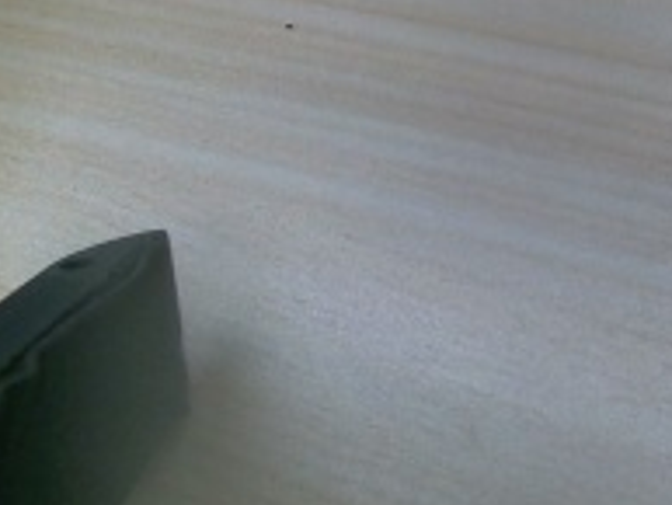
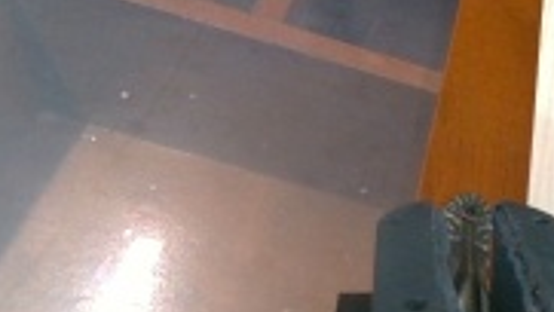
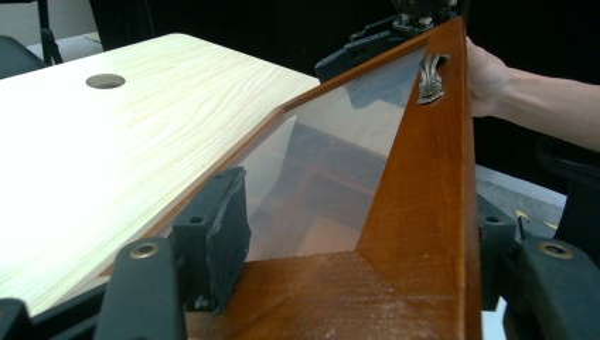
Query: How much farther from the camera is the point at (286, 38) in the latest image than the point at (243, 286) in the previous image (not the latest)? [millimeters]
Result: 1008 mm.
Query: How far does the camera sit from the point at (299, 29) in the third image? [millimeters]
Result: 1135 mm.
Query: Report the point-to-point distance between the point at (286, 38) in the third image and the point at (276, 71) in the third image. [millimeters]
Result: 674 mm.
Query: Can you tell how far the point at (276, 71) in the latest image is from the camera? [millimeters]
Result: 582 mm.
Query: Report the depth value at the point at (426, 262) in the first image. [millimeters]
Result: 106 mm.
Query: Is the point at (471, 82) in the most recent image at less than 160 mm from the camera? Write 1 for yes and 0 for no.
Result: 0
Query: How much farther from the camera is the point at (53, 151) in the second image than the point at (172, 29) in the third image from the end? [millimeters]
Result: 62 mm.
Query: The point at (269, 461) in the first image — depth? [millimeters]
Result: 99 mm.
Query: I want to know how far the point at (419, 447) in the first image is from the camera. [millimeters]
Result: 97 mm.
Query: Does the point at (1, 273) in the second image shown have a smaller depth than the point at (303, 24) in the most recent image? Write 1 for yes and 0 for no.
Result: 1
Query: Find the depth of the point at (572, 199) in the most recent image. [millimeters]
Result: 403 mm.
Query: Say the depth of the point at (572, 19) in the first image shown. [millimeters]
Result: 119 mm.
